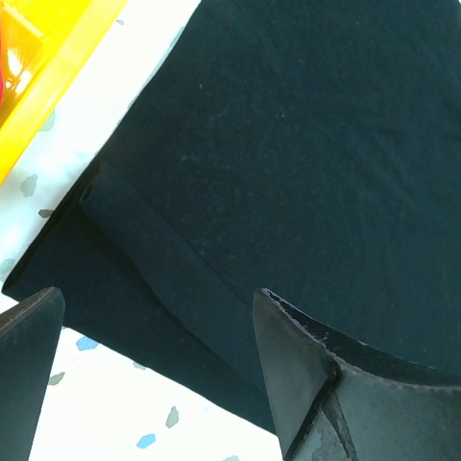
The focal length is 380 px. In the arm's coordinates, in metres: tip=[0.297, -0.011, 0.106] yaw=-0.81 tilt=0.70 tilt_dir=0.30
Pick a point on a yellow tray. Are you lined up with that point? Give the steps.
Yellow tray: at (50, 36)
Going straight down, the gripper lands at: (107, 240)
Gap right in the image ≈ -0.029 m
Gap up in the image ≈ 0.113 m
Image right, in the arm's axes = (cos(yaw), sin(yaw)) = (cos(-0.81), sin(-0.81)) = (0.689, -0.724)
Image up, in the arm's axes = (-sin(yaw), cos(yaw)) = (0.724, 0.689)
Move = gap right * image right + gap up * image up = -0.029 * (0.689, -0.724) + 0.113 * (0.724, 0.689) = (0.062, 0.099) m
New position = tip + move = (0.297, -0.011) + (0.062, 0.099) = (0.359, 0.088) m
Distance to move = sqrt(0.062^2 + 0.099^2) = 0.117 m
Lined up (within 0.02 m)? 0.117 >= 0.02, so no
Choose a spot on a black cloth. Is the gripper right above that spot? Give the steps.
Black cloth: at (298, 153)
Going straight down, the gripper lands at: (107, 240)
Gap right in the image ≈ 0.142 m
Gap up in the image ≈ 0.054 m
Image right, in the arm's axes = (cos(yaw), sin(yaw)) = (cos(-0.81), sin(-0.81)) = (0.689, -0.724)
Image up, in the arm's axes = (-sin(yaw), cos(yaw)) = (0.724, 0.689)
Move = gap right * image right + gap up * image up = 0.142 * (0.689, -0.724) + 0.054 * (0.724, 0.689) = (0.137, -0.066) m
New position = tip + move = (0.297, -0.011) + (0.137, -0.066) = (0.434, -0.077) m
Distance to move = sqrt(0.137^2 + (-0.066)^2) = 0.152 m
Lined up (within 0.02 m)? 0.152 >= 0.02, so no
